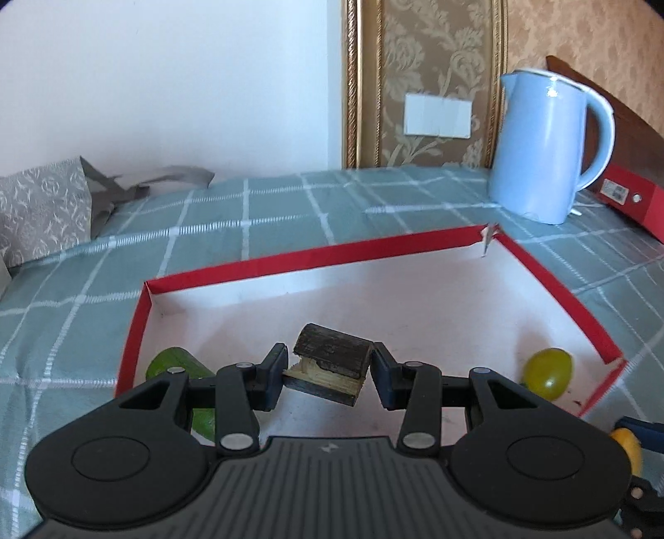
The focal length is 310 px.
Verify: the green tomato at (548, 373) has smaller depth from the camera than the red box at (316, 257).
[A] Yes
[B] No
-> A
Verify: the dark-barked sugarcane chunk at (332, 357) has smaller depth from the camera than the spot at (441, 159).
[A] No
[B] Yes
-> B
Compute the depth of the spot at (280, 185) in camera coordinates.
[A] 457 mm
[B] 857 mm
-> A
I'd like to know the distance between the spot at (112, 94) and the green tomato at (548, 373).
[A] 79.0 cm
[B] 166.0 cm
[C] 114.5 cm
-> A
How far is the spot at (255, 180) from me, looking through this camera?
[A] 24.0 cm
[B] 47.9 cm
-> B
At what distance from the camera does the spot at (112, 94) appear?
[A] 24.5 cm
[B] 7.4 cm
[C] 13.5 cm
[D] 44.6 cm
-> D
